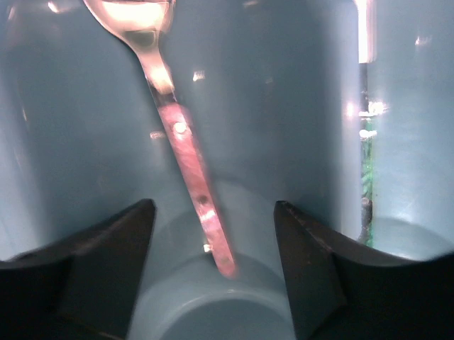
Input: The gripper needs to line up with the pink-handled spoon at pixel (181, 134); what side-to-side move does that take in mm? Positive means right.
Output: -18
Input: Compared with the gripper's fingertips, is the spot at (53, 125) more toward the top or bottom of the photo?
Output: top
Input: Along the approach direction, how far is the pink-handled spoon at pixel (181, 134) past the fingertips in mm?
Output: 29
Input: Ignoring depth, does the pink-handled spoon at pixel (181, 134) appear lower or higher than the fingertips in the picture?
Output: higher
